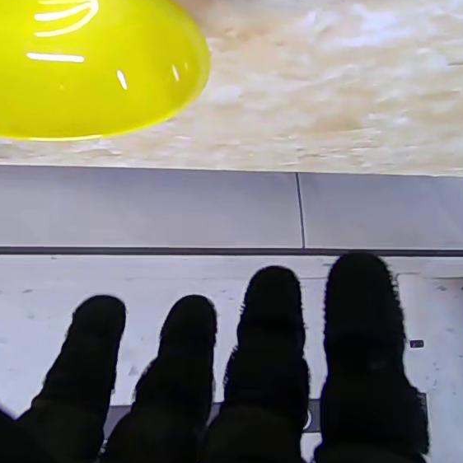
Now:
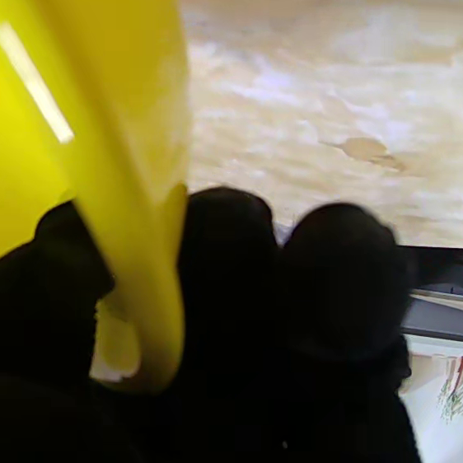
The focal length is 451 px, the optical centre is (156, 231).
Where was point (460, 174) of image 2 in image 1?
out of view
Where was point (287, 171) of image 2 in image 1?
[432, 108]
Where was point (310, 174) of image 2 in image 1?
[458, 103]
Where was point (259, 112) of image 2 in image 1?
[377, 56]
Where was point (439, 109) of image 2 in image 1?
out of view
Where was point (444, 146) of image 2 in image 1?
out of view
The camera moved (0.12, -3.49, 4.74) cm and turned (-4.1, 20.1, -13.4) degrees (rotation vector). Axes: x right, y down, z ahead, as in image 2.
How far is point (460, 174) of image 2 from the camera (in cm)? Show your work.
Same point in image 1: out of view, so can't triangulate
Estimated depth ~ 25.4 cm
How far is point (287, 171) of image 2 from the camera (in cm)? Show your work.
Same point in image 1: (432, 108)
Lens distortion: small
Without the rotation = (432, 108) rotated by (4.1, -20.1, 13.4) degrees = (271, 135)
Shift in y = 135 - 171 = -36 px
Pixels from centre = 135 - 231 = -96 px
Depth = (focal length * move down - pixels from centre * move ahead) / shift = (451 * (-3.49) - (-96) * 4.74) / (-36) = (-1573.99 - (-455.04)) / (-36) = -1118.95 / (-36) = 31.1 cm
